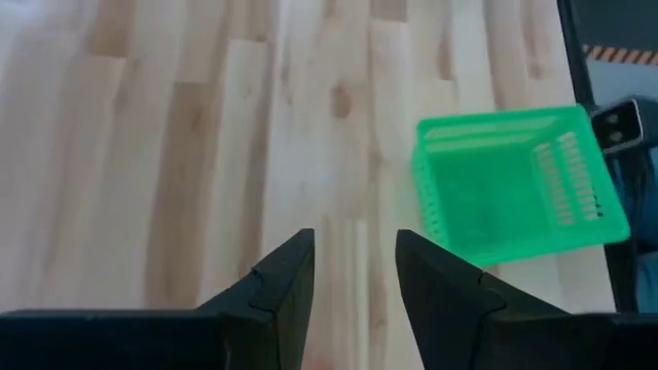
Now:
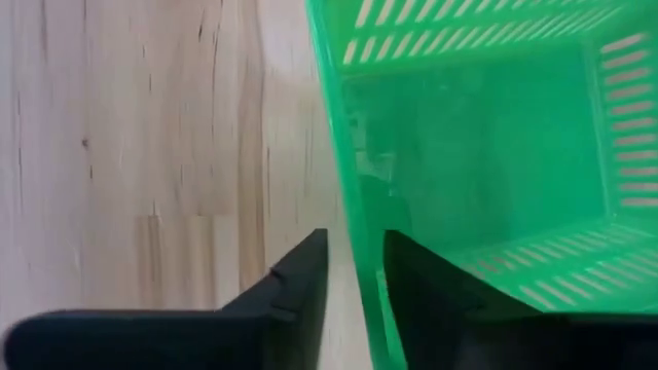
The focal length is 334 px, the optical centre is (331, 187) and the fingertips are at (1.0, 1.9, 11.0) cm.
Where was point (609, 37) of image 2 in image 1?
[535, 144]
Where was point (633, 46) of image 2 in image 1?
[545, 148]
